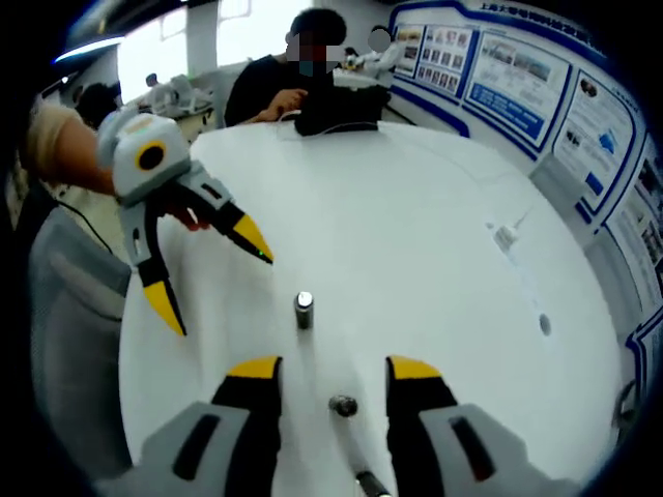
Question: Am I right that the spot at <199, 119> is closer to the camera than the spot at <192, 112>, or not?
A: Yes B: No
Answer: B: No

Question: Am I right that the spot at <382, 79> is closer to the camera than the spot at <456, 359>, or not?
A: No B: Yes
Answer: A: No

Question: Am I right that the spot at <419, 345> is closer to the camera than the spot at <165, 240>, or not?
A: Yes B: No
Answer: A: Yes

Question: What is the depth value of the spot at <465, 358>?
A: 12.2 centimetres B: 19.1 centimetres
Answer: B: 19.1 centimetres

